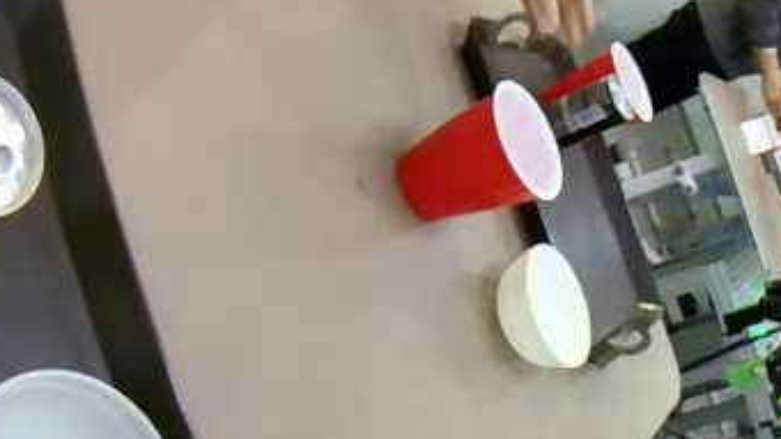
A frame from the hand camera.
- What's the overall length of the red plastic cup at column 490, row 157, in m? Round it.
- 0.13 meters
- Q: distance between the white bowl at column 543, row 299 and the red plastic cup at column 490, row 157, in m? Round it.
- 0.18 meters
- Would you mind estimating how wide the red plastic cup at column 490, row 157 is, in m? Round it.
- 0.08 meters
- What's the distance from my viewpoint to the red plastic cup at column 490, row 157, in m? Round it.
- 0.62 meters
